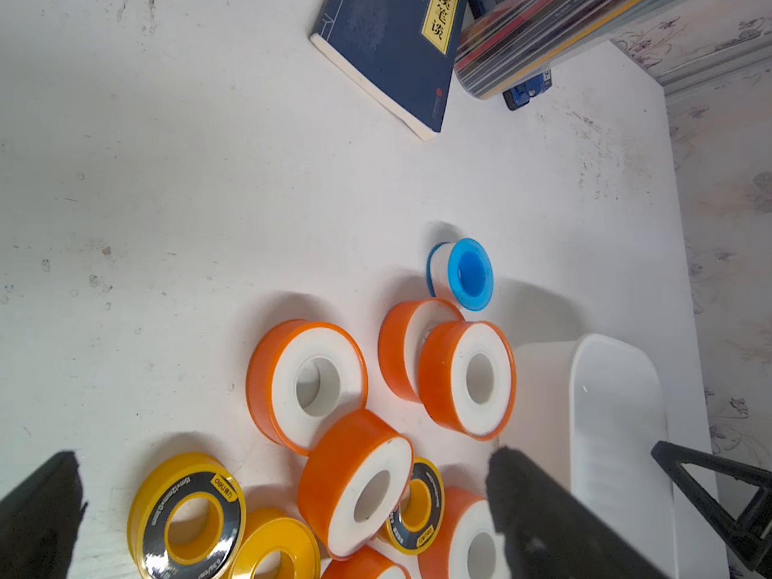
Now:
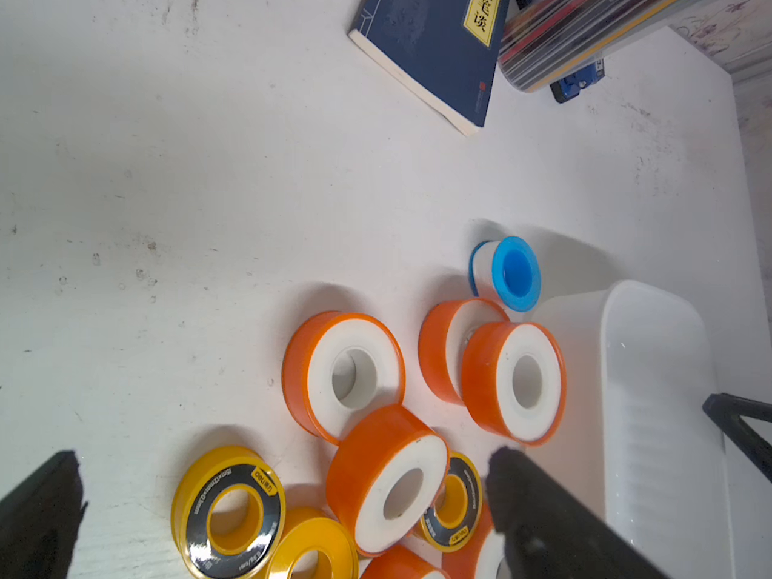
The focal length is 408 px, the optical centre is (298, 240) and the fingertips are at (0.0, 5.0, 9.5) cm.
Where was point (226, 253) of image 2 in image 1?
[185, 257]
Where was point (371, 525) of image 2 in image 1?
[342, 528]
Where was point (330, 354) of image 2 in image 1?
[295, 363]
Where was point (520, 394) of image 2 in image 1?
[473, 390]
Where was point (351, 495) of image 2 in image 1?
[323, 498]
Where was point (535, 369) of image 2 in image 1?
[488, 366]
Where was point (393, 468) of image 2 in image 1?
[364, 471]
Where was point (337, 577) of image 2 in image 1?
[299, 577]
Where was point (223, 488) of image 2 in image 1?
[182, 497]
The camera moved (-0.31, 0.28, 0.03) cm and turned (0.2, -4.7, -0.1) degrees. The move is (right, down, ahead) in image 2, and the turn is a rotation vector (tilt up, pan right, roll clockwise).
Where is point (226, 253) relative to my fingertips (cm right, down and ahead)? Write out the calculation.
Match in image 1: (185, 257)
Lens distortion: small
With the camera's turn undone = (185, 257) rotated by (-0.2, 4.7, 0.1) degrees = (220, 258)
Shift in x = 220 - 226 = -6 px, too small to triangulate
Depth ≈ 23.5 cm
Right of the camera = (x - centre x) · depth / focal length = (226 - 298) · 23.5 / 408 = -4.1 cm
Down from the camera = (y - centre y) · depth / focal length = (253 - 240) · 23.5 / 408 = 0.7 cm
From the fingertips = (right, down, depth) - fingertips = (-4.1, 0.7, 23.5) - (0.0, 5.0, 9.5) = (-4.1, -4.3, 14.0) cm
If I closed now, would that point be between the fingertips? no
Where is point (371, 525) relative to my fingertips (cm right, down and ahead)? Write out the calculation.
Match in image 1: (342, 528)
Lens distortion: small
With the camera's turn undone = (342, 528) rotated by (-0.2, 4.7, 0.1) degrees = (376, 534)
Shift in y = 534 - 525 = 9 px, too small to triangulate
Depth ≈ 21.4 cm
Right of the camera ≈ 3.8 cm
Down from the camera ≈ 14.0 cm
From the fingertips = (right, down, depth) - fingertips = (3.8, 14.0, 21.4) - (0.0, 5.0, 9.5) = (3.8, 9.0, 11.9) cm
If I closed now, would that point be between the fingertips? no
